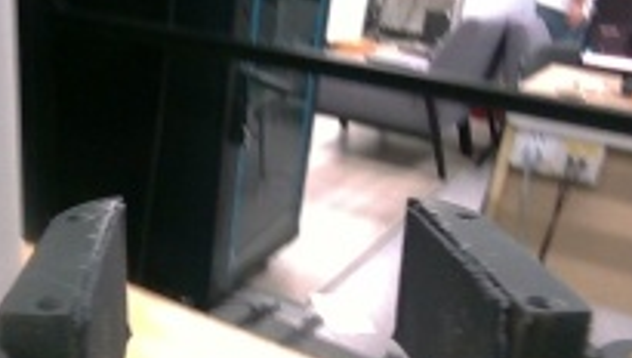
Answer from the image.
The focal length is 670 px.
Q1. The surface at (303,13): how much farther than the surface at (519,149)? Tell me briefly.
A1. About 0.5 m.

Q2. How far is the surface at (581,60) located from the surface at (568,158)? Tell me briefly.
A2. Around 0.3 m.

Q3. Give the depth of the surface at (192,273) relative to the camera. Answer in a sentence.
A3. It's 1.7 m away.

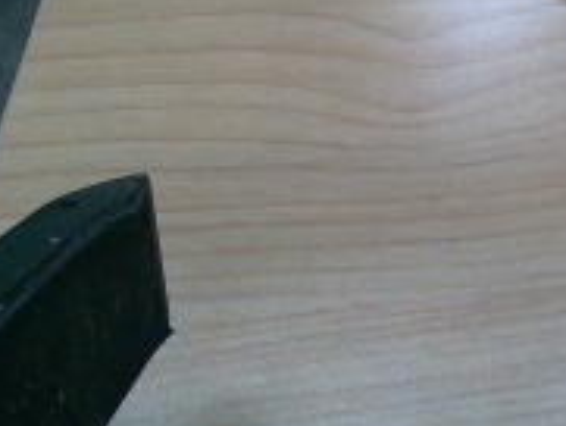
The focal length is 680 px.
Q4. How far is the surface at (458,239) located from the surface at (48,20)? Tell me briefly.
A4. Around 0.1 m.

